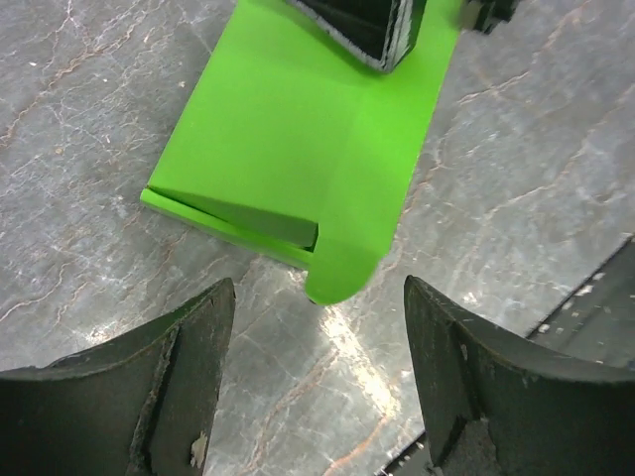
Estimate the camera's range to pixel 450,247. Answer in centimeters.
22.5 cm
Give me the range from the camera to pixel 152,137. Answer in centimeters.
18.4 cm
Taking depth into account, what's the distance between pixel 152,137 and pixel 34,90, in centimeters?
5.2 cm
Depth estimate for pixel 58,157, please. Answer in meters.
0.170 m
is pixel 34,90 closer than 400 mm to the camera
Yes
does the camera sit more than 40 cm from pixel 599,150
No
